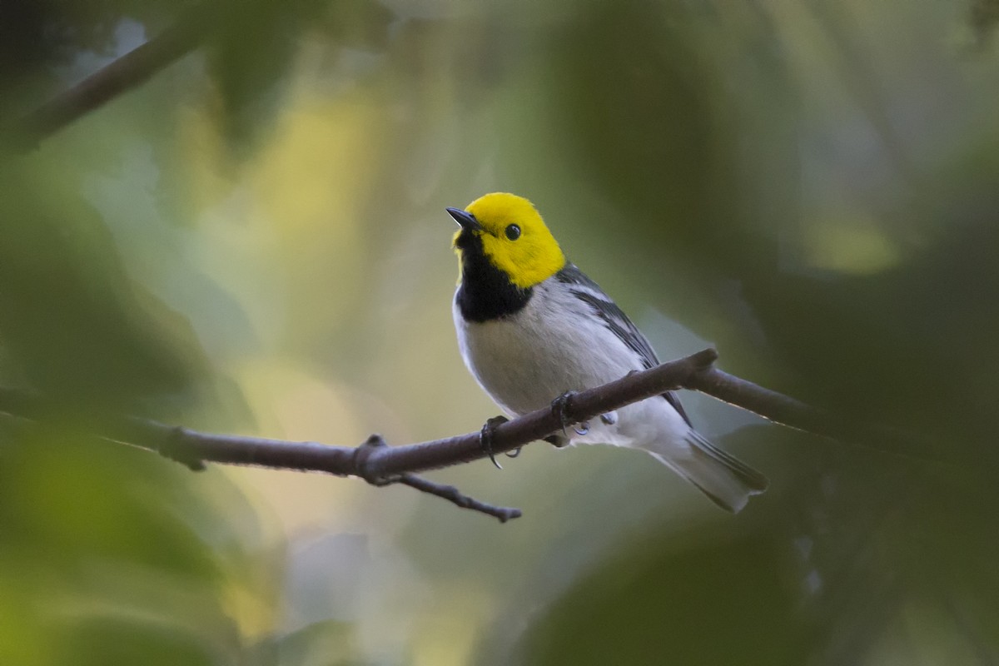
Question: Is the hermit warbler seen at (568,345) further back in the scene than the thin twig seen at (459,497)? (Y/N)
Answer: Y.

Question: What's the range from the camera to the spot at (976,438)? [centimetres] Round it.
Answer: 18 cm from the camera.

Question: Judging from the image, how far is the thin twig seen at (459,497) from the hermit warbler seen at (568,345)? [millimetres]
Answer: Roughly 74 mm in a straight line.

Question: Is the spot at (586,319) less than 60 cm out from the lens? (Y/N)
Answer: Y.

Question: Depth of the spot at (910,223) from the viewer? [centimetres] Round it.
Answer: It's 18 cm away.

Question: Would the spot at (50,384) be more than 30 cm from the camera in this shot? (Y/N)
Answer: N.

